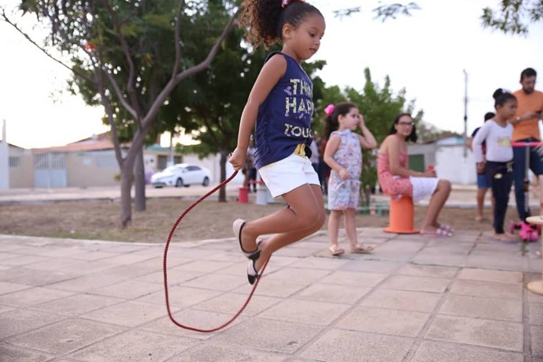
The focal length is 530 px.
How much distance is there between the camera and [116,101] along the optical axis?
12.3m

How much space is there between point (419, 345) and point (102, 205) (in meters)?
12.8

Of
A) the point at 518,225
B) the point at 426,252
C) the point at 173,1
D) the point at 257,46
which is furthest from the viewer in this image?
the point at 173,1

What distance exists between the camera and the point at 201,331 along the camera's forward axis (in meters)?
3.03

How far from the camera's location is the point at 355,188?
578 centimetres

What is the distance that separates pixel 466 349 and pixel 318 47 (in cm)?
183

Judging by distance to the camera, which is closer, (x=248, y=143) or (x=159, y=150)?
(x=248, y=143)

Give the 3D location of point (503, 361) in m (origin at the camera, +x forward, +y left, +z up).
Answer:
(2.55, -1.11, -0.86)

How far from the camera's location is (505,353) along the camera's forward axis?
2656mm

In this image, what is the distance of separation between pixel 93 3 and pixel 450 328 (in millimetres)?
7195

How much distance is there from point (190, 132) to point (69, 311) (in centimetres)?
1265

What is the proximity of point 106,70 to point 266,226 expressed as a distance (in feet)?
20.3

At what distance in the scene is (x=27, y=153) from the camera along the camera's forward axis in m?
34.0

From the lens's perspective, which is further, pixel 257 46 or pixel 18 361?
pixel 257 46

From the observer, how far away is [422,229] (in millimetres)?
7117

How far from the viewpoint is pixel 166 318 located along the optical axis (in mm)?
3369

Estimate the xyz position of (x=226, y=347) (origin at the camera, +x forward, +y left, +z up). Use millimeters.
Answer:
(2830, 239, -885)

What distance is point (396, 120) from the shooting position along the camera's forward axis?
22.7 ft

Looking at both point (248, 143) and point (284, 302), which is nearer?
point (248, 143)

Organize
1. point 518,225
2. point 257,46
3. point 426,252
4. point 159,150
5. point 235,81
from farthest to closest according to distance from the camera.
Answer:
point 159,150 → point 235,81 → point 518,225 → point 426,252 → point 257,46

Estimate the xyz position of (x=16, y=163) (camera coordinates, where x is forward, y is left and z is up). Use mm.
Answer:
(33344, 15943, 1079)

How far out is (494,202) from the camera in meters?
6.41

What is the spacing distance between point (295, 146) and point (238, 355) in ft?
3.84
